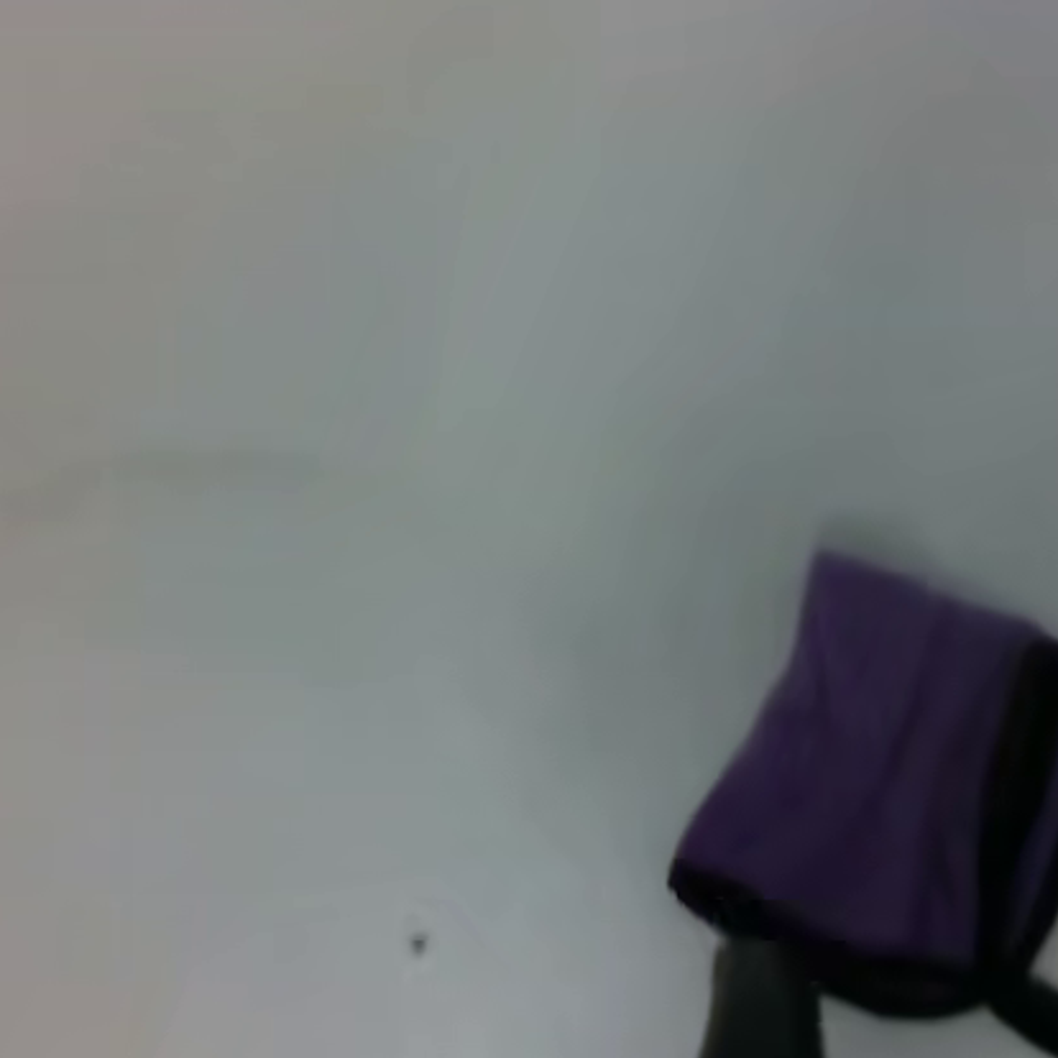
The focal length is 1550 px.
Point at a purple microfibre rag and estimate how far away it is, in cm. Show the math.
Pixel: (893, 829)
Edges: (869, 1008), (1010, 617)
Size in pixels = √((1010 − 869)² + (1008 − 617)²) = 416 px
True size ≈ 11.8 cm
Depth = focal length × true size ÷ size in pixels = 1550 × 11.8 ÷ 416 = 44.0 cm
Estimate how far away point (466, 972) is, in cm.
44.4
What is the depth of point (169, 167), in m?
0.432
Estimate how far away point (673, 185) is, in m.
0.435
